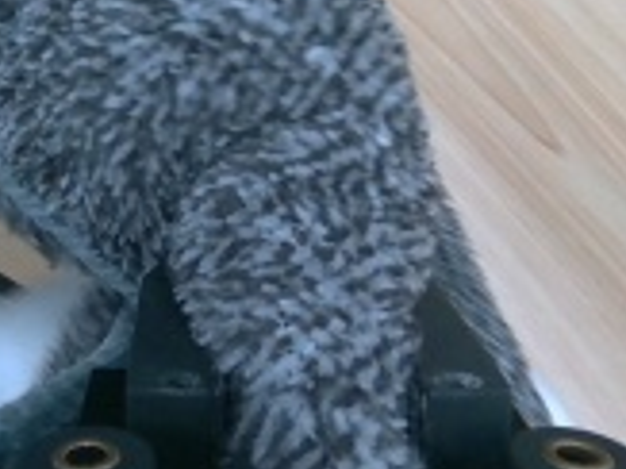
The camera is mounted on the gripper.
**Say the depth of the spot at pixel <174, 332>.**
about 3.2 inches

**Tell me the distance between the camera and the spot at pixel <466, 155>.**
about 9.6 inches

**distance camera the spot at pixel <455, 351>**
about 3.2 inches

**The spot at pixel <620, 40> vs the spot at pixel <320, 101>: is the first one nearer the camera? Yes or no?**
no

